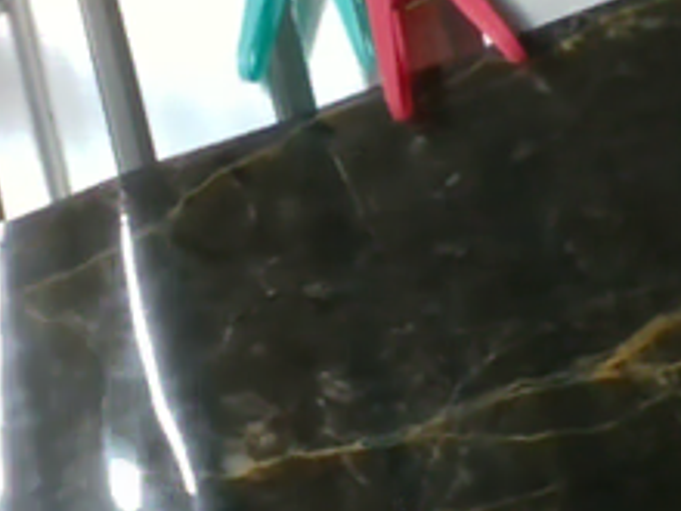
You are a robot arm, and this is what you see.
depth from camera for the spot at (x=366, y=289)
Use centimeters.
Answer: 30.1cm
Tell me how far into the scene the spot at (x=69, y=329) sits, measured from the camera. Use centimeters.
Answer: 31.9cm
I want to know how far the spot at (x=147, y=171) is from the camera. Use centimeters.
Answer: 31.9cm
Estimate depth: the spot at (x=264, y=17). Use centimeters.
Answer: 31.0cm
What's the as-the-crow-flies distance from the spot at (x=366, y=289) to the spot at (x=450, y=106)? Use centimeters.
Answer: 4.3cm
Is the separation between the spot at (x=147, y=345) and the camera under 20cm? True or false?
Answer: false
